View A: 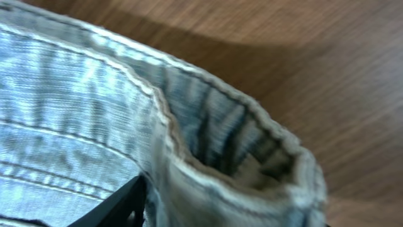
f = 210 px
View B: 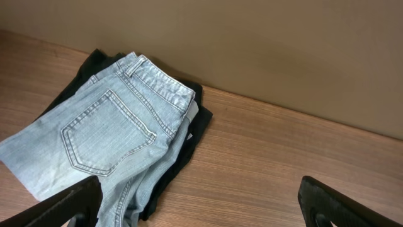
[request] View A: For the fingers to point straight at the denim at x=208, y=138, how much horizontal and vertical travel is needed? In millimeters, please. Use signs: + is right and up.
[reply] [+4, +18]
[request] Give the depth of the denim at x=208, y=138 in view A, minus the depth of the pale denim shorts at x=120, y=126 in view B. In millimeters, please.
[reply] -273
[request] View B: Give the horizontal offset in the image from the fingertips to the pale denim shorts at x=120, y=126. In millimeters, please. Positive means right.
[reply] -149
